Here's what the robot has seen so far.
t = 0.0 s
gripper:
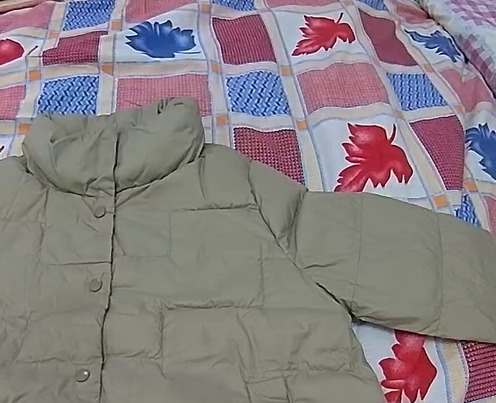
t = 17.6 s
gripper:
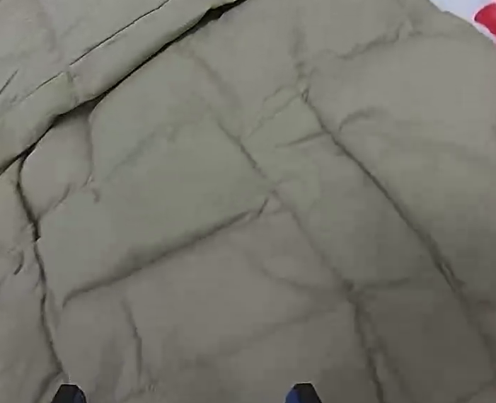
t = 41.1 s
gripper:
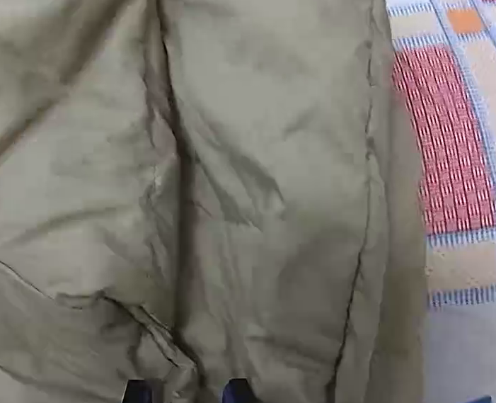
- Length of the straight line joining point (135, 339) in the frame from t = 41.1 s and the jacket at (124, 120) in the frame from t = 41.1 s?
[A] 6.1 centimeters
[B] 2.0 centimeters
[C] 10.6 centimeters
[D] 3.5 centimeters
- A
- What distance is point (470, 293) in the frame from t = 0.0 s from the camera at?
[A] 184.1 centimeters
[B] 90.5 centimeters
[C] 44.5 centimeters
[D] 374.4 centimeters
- C
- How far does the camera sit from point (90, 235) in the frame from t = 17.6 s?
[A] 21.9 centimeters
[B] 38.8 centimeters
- A
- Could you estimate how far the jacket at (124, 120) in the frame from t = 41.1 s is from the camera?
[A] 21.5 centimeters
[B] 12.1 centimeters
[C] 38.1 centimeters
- B
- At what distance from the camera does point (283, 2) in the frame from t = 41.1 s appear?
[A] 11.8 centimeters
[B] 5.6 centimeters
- A
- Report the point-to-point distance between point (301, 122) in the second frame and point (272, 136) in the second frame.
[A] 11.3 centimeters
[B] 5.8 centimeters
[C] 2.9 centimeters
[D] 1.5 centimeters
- D
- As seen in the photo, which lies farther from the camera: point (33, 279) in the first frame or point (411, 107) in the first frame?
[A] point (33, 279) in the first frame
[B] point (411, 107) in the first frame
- B
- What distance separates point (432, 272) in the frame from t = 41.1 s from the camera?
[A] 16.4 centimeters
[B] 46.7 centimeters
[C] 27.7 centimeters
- A
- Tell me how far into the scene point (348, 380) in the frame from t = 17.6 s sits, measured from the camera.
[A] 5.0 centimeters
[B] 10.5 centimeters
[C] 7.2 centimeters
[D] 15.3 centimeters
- D
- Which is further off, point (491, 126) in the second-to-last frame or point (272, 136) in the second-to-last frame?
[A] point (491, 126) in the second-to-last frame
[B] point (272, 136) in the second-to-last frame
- B
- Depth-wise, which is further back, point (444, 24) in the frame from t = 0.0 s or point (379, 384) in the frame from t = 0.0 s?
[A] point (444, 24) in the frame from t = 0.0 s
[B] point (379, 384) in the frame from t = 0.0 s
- A
